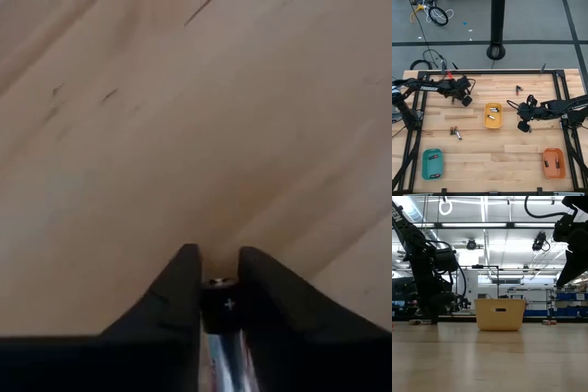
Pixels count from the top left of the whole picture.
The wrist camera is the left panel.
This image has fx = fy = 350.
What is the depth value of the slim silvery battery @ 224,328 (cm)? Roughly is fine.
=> Around 9 centimeters.
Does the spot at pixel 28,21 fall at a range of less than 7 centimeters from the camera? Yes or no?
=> No
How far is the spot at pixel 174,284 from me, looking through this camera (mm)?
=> The spot at pixel 174,284 sits about 76 millimeters away.
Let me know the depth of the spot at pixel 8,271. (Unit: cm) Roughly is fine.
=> The depth is 11 centimeters.
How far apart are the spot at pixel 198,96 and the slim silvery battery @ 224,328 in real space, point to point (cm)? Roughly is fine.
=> Looks like 6 centimeters.
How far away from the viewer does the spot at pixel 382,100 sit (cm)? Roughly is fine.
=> Looks like 10 centimeters.
